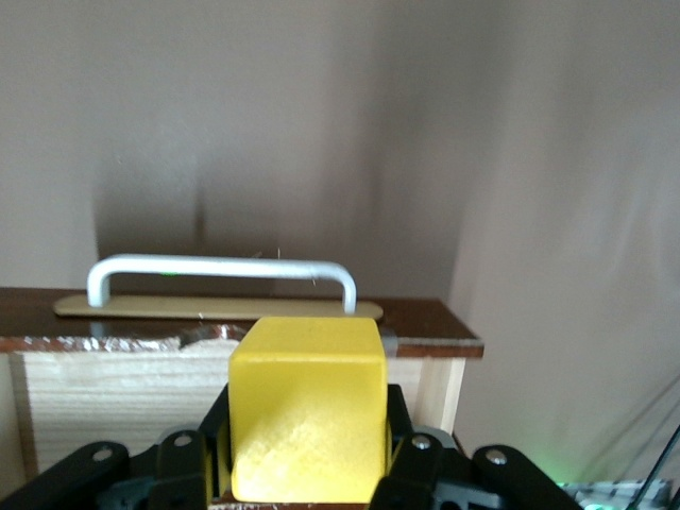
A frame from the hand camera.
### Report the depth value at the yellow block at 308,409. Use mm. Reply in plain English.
The range from the camera to the yellow block at 308,409 is 135 mm.

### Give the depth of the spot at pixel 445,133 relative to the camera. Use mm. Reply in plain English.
The range from the camera to the spot at pixel 445,133 is 399 mm.

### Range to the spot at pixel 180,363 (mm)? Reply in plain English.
The camera sees the spot at pixel 180,363 at a depth of 311 mm.

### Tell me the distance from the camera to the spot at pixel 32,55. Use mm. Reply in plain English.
Measured from the camera, the spot at pixel 32,55 is 337 mm away.

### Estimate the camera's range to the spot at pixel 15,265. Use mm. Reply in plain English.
Along the camera's viewing axis, the spot at pixel 15,265 is 387 mm out.

